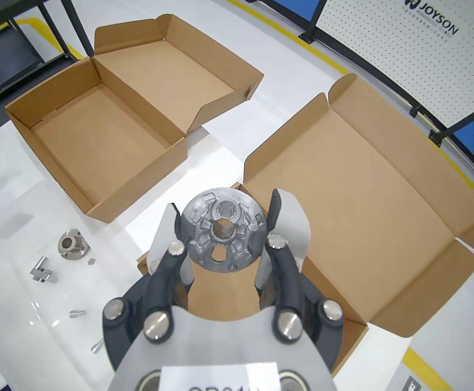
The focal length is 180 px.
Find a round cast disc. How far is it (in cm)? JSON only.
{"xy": [223, 230], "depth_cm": 11.3}
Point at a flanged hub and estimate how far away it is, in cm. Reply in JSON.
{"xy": [73, 246], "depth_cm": 29.7}
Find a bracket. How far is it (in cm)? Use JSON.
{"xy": [42, 273], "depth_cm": 29.0}
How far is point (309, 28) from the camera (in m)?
1.405
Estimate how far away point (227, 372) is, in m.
0.047
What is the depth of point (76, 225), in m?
0.326
